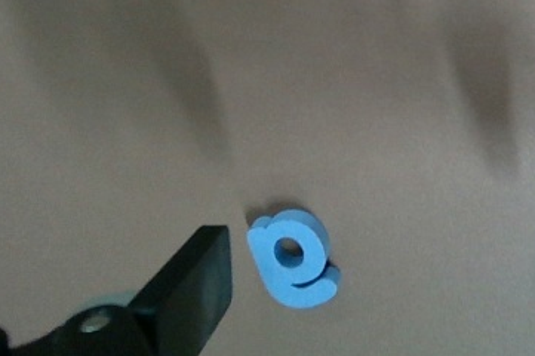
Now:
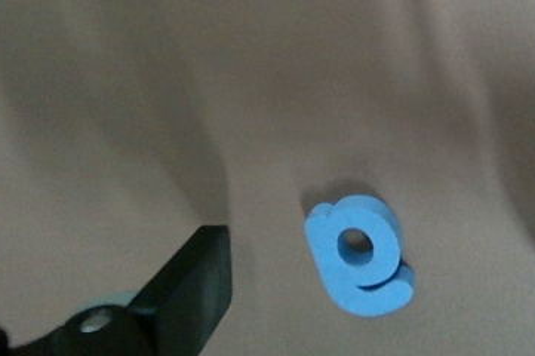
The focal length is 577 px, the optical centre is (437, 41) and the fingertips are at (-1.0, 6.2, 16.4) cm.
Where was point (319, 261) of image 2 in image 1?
[259, 264]
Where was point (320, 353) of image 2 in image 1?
[264, 339]
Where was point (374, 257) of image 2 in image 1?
[304, 260]
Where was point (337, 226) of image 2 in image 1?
[273, 236]
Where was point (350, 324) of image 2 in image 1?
[288, 315]
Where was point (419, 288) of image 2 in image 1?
[344, 283]
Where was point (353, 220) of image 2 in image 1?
[286, 231]
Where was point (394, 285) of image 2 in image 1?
[322, 283]
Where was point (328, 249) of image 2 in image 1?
[266, 255]
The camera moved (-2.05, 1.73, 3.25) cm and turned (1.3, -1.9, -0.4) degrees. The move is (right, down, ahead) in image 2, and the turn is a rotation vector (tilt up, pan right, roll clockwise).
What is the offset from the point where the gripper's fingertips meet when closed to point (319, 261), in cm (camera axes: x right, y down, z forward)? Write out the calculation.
Match in image 1: (259, 264)
Lens distortion: small
With the camera's turn undone = (259, 264) rotated by (-1.3, 1.9, 0.4) degrees = (277, 276)
Disparity in x = 277 - 319 = -42 px
Pixels from centre = 277 - 437 = -160 px
Depth = (focal length × move right - pixels from centre × move ahead) / disparity = (577 × (-2.05) - (-160) × 3.25) / (-42) = (-1182.85 - (-520)) / (-42) = -662.85 / (-42) = 15.8 cm
Right of the camera = (x - centre x) × depth / focal length = (319 - 437) × 15.8 / 577 = -3.2 cm
Down from the camera = (y - centre y) × depth / focal length = (261 - 41) × 15.8 / 577 = 6.0 cm
From the fingertips = (right, down, depth) - fingertips = (-3.2, 6.0, 15.8) - (-1.0, 6.2, 16.4) = (-2.2, -0.2, -0.6) cm
Between the fingers? maybe
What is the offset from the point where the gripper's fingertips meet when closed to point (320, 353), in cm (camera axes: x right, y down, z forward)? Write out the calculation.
Match in image 1: (264, 339)
Lens distortion: small
With the camera's turn undone = (264, 339) rotated by (-1.3, 1.9, 0.4) degrees = (281, 352)
Disparity in x = 281 - 320 = -39 px
Pixels from centre = 281 - 437 = -156 px
Depth = (focal length × move right - pixels from centre × move ahead) / disparity = (577 × (-2.05) - (-156) × 3.25) / (-39) = (-1182.85 - (-507)) / (-39) = -675.85 / (-39) = 17.3 cm
Right of the camera = (x - centre x) × depth / focal length = (320 - 437) × 17.3 / 577 = -3.5 cm
Down from the camera = (y - centre y) × depth / focal length = (353 - 41) × 17.3 / 577 = 9.4 cm
From the fingertips = (right, down, depth) - fingertips = (-3.5, 9.4, 17.3) - (-1.0, 6.2, 16.4) = (-2.5, 3.2, 0.9) cm
Between the fingers? no
